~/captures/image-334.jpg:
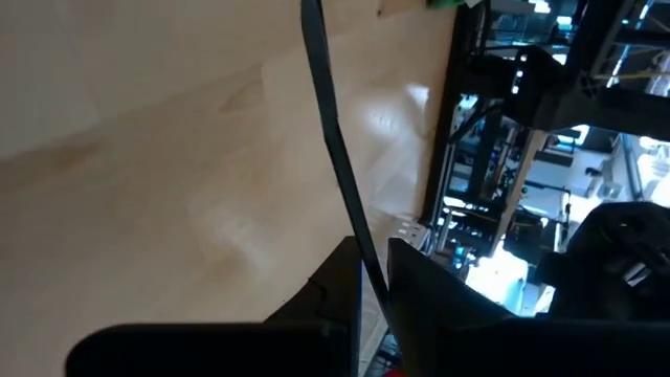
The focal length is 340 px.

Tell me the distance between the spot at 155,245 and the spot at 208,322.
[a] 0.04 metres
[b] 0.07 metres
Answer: [b] 0.07 metres
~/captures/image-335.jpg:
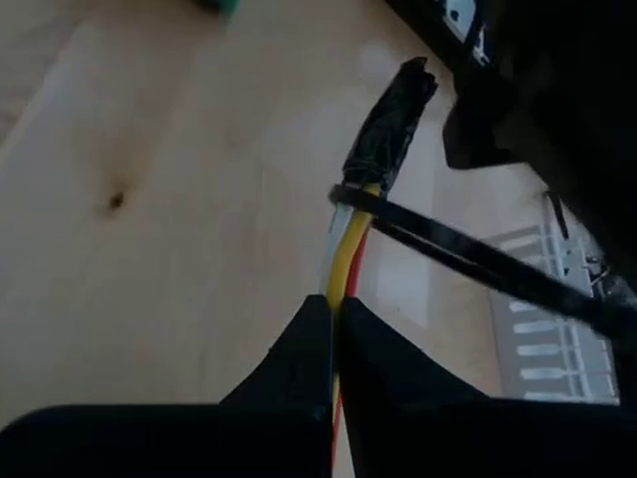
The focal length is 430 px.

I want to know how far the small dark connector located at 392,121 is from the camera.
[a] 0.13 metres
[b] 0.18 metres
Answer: [a] 0.13 metres
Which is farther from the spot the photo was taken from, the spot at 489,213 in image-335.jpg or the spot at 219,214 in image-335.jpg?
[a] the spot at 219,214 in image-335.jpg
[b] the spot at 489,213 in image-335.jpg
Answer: [b] the spot at 489,213 in image-335.jpg
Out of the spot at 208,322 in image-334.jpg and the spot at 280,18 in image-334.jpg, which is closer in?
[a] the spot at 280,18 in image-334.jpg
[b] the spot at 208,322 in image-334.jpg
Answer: [a] the spot at 280,18 in image-334.jpg
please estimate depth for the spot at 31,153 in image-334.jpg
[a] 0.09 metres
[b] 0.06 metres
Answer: [a] 0.09 metres
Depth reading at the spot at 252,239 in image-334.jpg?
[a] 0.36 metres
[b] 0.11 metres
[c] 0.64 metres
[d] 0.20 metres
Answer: [d] 0.20 metres
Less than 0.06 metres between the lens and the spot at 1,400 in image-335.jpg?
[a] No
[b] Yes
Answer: [a] No
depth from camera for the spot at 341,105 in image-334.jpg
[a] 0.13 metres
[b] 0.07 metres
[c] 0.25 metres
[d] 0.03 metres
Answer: [c] 0.25 metres
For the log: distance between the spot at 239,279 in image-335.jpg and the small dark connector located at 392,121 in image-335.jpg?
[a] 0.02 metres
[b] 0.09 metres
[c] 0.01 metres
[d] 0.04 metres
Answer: [b] 0.09 metres
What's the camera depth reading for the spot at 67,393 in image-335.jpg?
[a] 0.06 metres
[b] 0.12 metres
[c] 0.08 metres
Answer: [b] 0.12 metres
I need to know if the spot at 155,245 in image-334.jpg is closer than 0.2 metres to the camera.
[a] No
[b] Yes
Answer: [b] Yes
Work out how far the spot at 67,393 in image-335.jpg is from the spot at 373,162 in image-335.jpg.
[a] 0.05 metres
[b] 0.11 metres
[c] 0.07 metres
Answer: [b] 0.11 metres
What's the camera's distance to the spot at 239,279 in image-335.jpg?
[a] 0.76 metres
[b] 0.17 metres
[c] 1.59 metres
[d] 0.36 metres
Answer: [b] 0.17 metres
